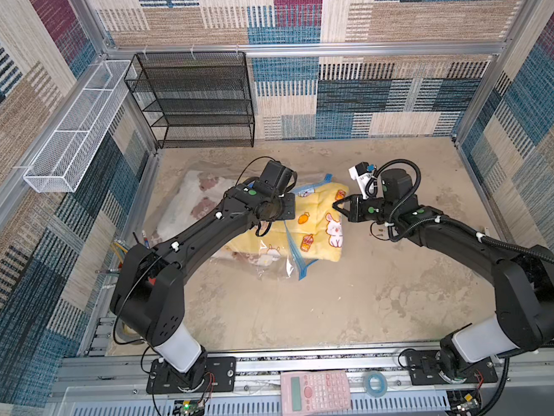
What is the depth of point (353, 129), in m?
1.242
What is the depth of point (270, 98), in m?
1.123
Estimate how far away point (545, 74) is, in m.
0.831
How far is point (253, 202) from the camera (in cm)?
60.5
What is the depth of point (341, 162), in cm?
116.5
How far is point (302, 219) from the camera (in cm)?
87.9
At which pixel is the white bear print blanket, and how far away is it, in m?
(199, 190), 1.044 m
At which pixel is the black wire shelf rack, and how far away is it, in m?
(202, 98), 1.119 m
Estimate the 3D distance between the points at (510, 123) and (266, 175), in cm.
79.2
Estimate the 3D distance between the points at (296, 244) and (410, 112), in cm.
67.6
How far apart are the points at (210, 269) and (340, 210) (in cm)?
41.0
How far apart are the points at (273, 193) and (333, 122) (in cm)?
62.3
